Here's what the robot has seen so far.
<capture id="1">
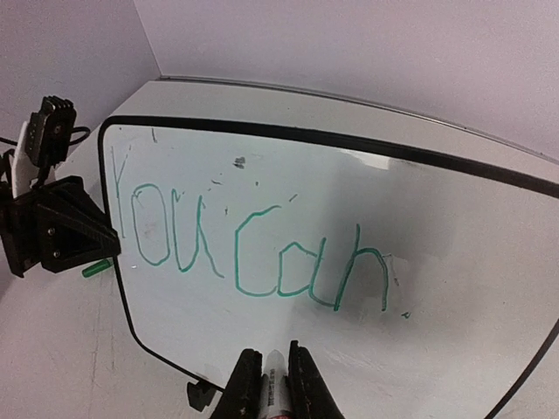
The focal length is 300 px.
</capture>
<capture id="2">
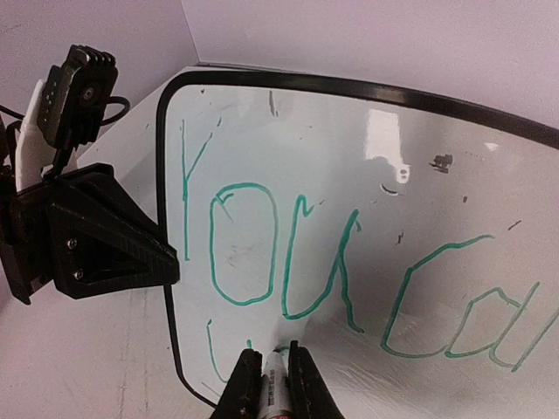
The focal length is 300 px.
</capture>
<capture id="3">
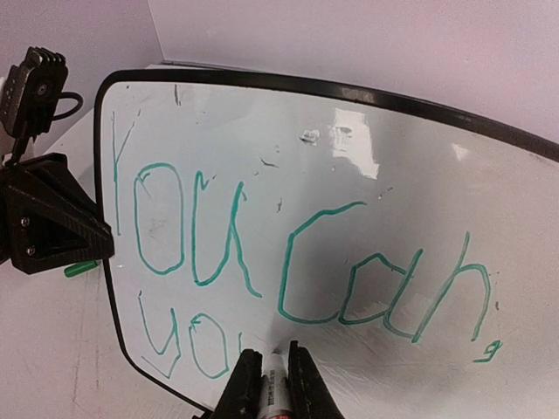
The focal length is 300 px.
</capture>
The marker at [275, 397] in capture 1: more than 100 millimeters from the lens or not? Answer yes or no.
no
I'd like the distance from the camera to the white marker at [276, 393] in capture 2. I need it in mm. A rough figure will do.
72 millimeters
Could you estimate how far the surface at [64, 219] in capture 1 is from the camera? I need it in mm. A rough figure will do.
193 millimeters
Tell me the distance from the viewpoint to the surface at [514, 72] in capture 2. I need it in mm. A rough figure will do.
297 millimeters
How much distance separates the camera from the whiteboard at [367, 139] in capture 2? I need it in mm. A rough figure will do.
87 millimeters
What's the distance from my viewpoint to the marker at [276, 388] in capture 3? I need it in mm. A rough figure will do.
71 millimeters
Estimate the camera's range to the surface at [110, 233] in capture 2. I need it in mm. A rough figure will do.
136 millimeters
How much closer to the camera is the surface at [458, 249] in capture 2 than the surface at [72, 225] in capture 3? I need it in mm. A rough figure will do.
66 millimeters
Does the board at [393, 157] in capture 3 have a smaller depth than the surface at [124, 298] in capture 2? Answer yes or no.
yes
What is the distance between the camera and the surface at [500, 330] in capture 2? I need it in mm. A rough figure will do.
80 millimeters
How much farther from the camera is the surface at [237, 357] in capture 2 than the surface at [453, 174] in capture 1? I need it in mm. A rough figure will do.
44 millimeters
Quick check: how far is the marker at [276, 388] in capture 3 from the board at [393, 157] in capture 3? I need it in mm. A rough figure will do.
76 millimeters
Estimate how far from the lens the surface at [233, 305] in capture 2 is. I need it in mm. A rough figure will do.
136 millimeters
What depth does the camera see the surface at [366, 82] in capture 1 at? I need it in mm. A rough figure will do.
462 millimeters
